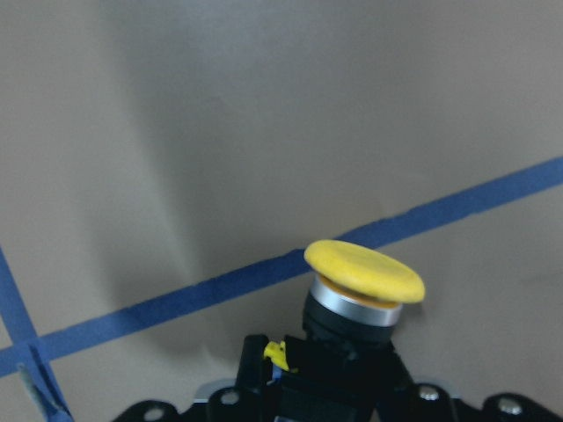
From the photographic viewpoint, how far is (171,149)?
146 millimetres

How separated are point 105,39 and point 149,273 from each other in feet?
0.277

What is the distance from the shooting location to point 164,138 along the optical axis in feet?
0.477

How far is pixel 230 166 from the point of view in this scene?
147mm

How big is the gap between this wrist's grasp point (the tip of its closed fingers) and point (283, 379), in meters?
0.043

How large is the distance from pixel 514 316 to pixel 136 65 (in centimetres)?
16.7

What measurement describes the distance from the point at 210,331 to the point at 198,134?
0.073 meters

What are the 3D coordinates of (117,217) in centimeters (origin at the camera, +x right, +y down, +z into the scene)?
(-6.0, 0.2, 14.7)

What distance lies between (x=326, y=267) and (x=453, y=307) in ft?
0.213

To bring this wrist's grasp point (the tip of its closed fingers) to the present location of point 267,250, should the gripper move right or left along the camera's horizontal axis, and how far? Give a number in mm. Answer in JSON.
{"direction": "left", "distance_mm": 18}

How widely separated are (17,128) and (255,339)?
11.4cm

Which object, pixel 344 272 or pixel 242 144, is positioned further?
pixel 242 144

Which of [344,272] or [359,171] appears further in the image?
[359,171]

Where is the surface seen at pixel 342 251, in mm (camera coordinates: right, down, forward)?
(18, 12, 128)

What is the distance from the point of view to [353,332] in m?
0.118

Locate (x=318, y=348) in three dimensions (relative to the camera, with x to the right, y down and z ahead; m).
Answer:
(0.010, 0.041, 0.122)

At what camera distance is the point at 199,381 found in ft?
0.505

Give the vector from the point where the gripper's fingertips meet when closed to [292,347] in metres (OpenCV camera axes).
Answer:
(-0.010, -0.015, -0.033)

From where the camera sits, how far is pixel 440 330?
154 mm

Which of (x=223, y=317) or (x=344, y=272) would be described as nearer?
(x=344, y=272)

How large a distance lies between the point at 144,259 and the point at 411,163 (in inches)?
4.07

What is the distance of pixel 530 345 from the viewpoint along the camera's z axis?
15.6cm

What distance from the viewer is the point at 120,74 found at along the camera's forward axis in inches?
5.63

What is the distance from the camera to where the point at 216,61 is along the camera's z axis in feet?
0.471
